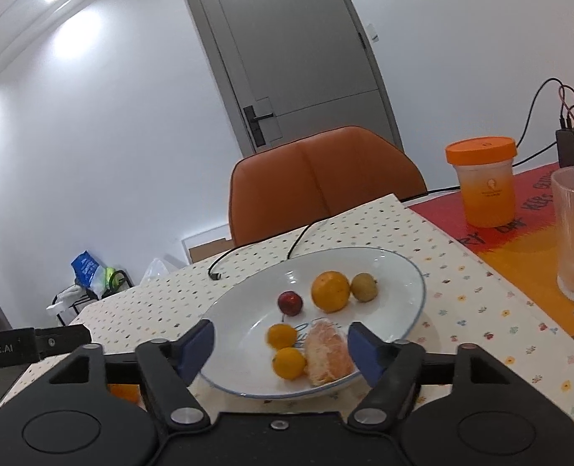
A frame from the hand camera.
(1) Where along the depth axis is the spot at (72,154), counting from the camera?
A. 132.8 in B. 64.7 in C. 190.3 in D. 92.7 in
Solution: B
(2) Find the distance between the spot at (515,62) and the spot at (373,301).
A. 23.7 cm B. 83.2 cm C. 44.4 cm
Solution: B
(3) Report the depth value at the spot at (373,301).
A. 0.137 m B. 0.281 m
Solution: B
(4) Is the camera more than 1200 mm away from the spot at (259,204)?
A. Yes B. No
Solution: B
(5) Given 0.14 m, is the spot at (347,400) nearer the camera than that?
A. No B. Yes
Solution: A
